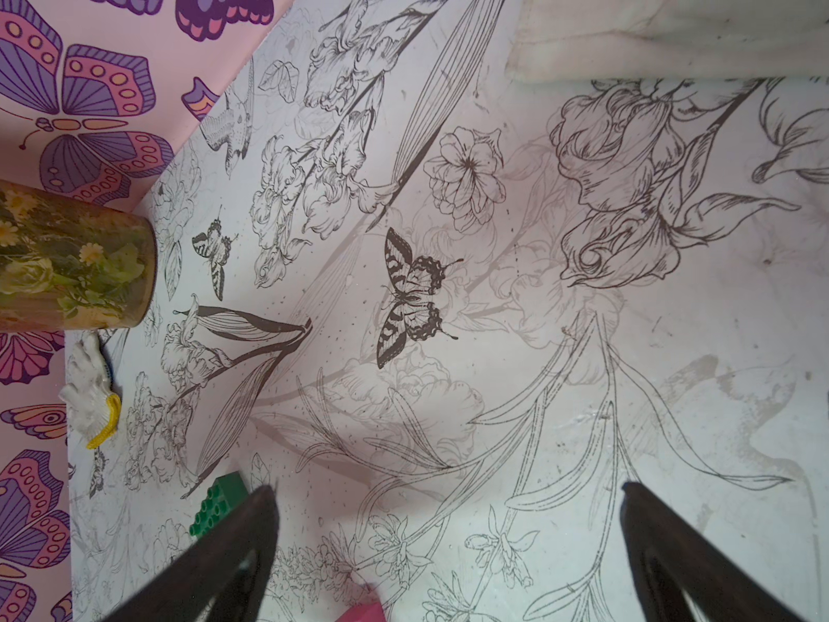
Test item: indicate whether the green brick is located left or right of the gripper. Answer in JSON. Answer: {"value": "left"}
Moving forward 8 inches along where it's aimed, does the hand stay short of the green brick? Answer in JSON. Answer: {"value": false}
